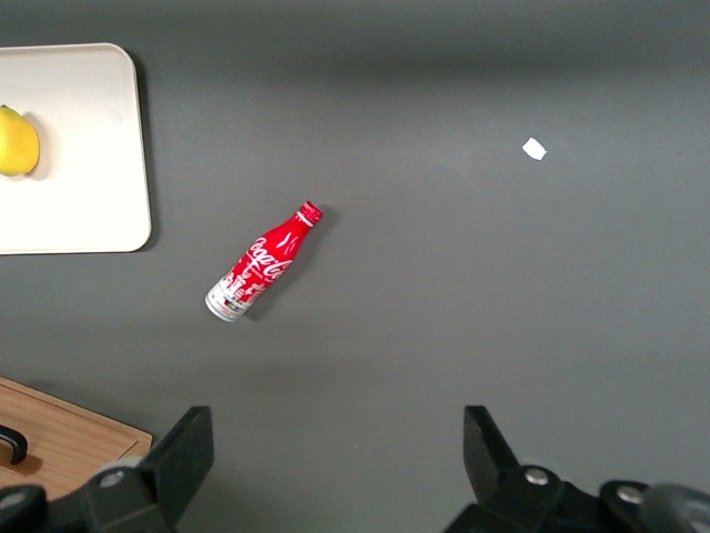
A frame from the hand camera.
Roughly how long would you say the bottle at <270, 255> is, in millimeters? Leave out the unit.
185
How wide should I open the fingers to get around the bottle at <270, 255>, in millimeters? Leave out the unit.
48
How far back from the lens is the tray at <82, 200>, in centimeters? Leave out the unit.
57.8
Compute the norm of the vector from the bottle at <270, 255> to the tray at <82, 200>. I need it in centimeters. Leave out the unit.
28.9
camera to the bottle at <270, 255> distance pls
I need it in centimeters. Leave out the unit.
51.4
